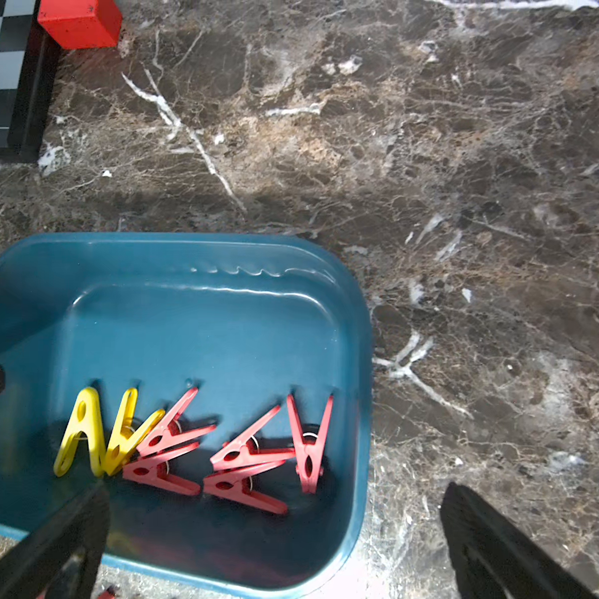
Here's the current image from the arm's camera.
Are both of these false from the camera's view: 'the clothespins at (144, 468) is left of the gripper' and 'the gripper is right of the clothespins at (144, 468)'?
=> no
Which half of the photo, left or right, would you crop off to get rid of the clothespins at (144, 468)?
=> left
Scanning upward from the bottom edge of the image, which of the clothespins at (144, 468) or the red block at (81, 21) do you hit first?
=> the clothespins
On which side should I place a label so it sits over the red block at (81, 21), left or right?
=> left
